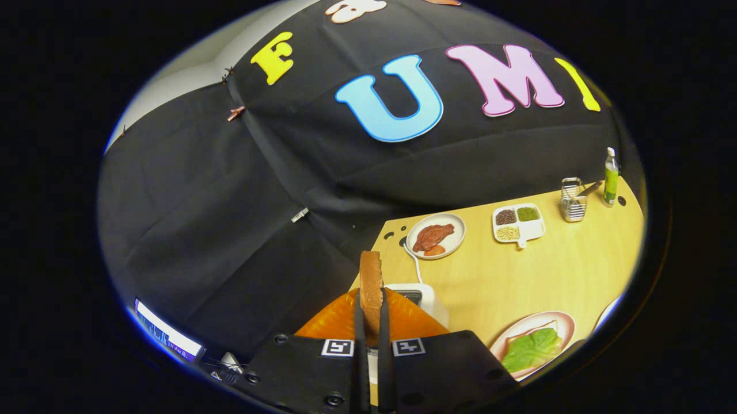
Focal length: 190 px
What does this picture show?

A robot gripper holds a brown slice near a wooden table with plates of food, a sectioned dish and a bottle, in front of a black cloth backdrop with colourful letters.

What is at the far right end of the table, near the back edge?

It is a bottle with a green lower part.

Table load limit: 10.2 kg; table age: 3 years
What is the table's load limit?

10.2 kg

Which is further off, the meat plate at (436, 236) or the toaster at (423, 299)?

the meat plate

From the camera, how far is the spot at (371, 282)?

5.2 inches

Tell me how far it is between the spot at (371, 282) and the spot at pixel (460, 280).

15.1 inches

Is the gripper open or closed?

Closed on a brown item

